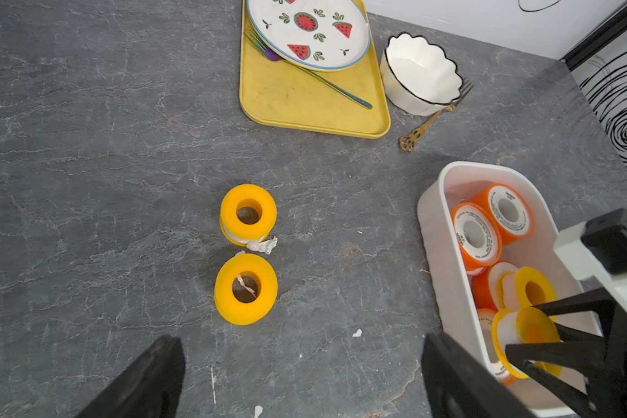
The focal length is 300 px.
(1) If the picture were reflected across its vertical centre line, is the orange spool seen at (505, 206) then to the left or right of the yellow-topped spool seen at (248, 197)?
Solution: Left.
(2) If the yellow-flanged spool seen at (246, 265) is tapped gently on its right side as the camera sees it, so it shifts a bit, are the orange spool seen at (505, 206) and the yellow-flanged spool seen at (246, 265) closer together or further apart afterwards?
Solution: Further apart.
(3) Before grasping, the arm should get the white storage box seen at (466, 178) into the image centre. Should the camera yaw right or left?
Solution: Right.
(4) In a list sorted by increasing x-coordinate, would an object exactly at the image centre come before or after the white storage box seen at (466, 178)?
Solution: Before.
